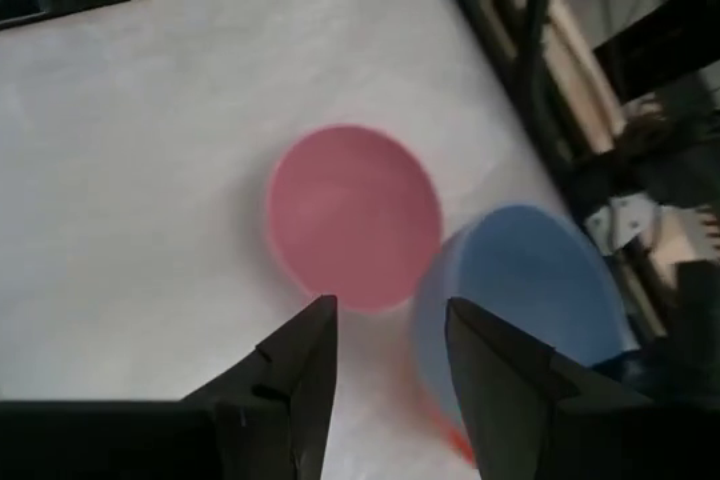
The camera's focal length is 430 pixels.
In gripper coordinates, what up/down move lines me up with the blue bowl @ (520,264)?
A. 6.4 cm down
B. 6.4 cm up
A.
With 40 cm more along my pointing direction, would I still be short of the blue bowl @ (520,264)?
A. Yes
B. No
B.
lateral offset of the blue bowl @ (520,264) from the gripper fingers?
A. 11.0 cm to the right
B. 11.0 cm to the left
A.
